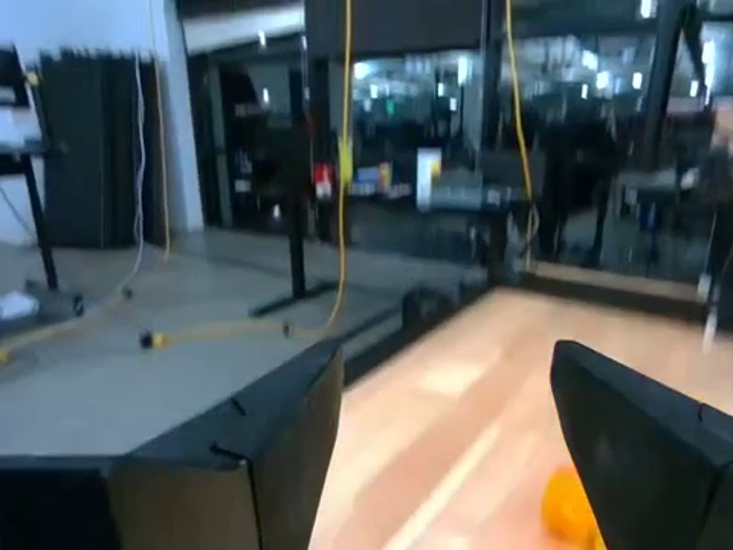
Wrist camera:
Input: the depth at the spot at (106, 174)? Use a full sentence.
Output: Seen from the camera, the spot at (106, 174) lies at a depth of 3.77 m.
Input: Tell me if the spot at (246, 80) is beyond 3 m from the camera.
Output: Yes
Input: From this vantage point, how far off is the spot at (300, 74)? Use a full sentence.
Output: The camera is separated from the spot at (300, 74) by 3.81 m.
Input: Compare the spot at (151, 251) with the spot at (254, 353): which one is closer to the camera? Use a full sentence.
Output: Of the spot at (151, 251) and the spot at (254, 353), the shallower in depth is the spot at (254, 353).
Input: the depth at the spot at (158, 148)? Use a full sentence.
Output: Measured from the camera, the spot at (158, 148) is 4.12 m away.
